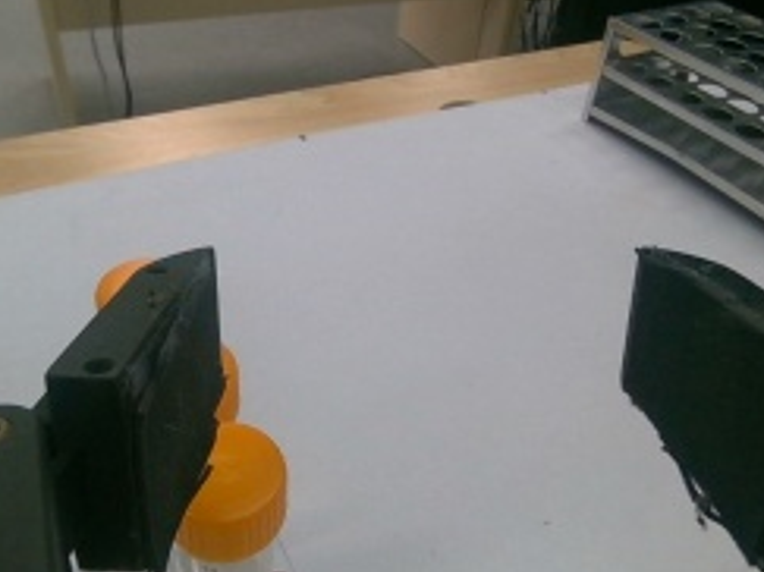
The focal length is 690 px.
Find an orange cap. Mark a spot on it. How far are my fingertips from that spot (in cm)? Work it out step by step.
Where the fingertips would meet: at (415, 298), depth ≈ 11.2 cm
Orange cap: at (237, 510), depth ≈ 10.7 cm
Forward = object depth - fingertip depth = 10.7 - 11.2 = -0.5 cm
Right of the fingertips ≈ -2.8 cm
Down from the fingertips ≈ 3.3 cm
Distance = sqrt(forward^2 + right^2 + down^2) = sqrt((-0.5)^2 + (-2.8)^2 + 3.3^2) = 4.4 cm
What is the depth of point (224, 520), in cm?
10.7
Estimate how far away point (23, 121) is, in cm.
178.8
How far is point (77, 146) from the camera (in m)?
0.451
